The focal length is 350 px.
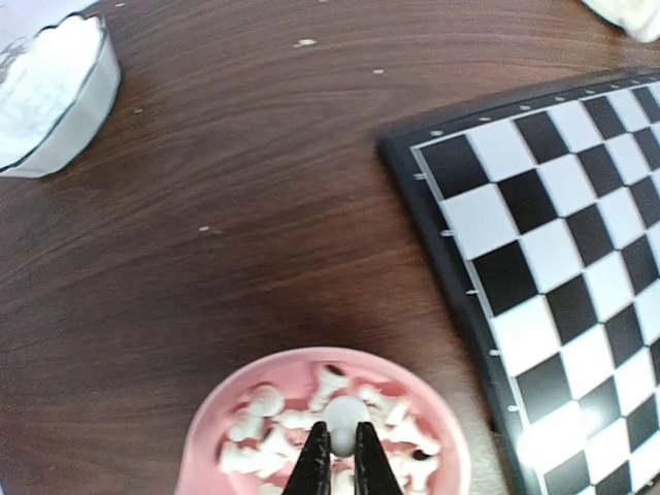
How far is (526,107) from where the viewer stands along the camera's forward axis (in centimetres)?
17.5

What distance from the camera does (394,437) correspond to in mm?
145

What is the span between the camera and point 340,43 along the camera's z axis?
0.205 metres

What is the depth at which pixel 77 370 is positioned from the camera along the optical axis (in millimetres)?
175

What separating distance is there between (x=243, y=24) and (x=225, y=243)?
17.0 cm

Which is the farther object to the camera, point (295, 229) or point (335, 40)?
point (335, 40)

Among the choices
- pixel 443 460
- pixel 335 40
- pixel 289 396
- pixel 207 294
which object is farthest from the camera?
pixel 335 40

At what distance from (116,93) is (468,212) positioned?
10.34 inches

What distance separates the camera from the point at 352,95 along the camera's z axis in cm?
19.7

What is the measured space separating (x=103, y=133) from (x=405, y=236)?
0.733 feet

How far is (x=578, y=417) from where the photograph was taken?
0.474 ft

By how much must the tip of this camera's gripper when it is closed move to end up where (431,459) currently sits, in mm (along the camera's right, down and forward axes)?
(42, 41, 46)

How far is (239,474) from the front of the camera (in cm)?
14.8

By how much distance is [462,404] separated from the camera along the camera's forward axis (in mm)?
165

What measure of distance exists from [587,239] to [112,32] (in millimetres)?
402

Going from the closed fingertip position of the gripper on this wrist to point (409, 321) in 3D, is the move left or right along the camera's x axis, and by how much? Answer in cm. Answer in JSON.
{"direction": "right", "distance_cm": 3.6}

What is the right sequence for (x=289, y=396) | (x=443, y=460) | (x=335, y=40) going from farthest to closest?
(x=335, y=40) → (x=289, y=396) → (x=443, y=460)

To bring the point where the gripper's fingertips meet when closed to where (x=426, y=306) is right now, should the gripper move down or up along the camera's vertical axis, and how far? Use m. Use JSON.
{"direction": "up", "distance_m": 0.027}

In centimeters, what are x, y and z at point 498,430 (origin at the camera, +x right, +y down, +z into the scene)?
(8.2, 8.9, 15.0)

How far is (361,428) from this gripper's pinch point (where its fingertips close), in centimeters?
1.1

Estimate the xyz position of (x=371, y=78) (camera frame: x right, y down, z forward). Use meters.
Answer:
(0.021, -0.113, 0.199)

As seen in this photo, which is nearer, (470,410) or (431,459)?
(431,459)

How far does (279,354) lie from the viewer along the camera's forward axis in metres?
0.135

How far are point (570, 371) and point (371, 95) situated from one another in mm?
196

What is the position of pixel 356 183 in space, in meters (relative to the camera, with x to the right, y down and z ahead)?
(0.010, -0.041, 0.187)

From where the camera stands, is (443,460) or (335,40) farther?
(335,40)

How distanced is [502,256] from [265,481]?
0.542 ft
